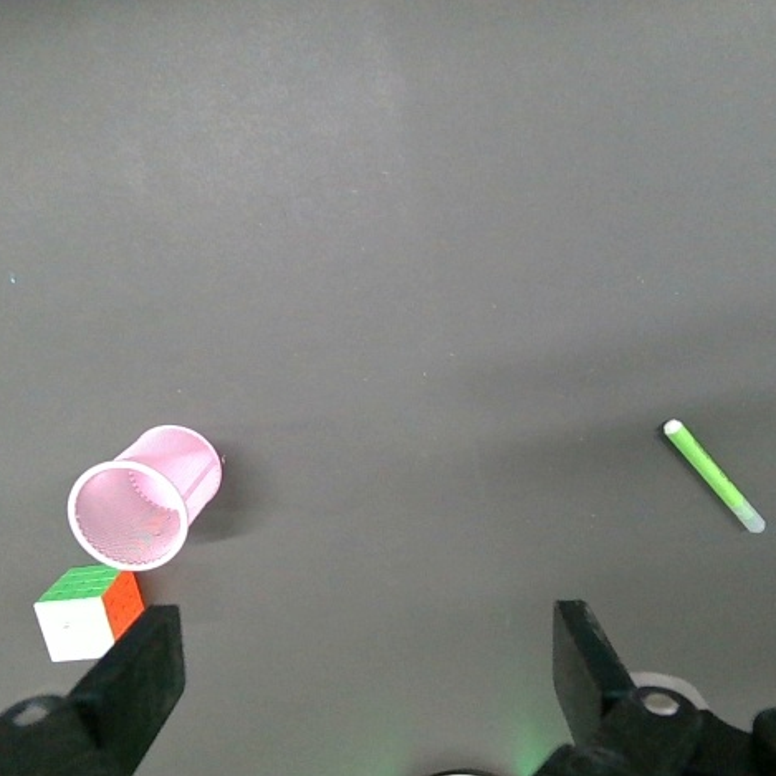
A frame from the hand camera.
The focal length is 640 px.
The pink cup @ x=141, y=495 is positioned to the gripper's left.
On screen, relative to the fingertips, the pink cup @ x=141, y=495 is higher.
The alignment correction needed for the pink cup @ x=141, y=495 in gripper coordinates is 22.0 centimeters left and 5.1 centimeters down.
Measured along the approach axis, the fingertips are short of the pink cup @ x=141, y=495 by 37.8 centimeters.
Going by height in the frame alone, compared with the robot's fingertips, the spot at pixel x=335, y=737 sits lower.
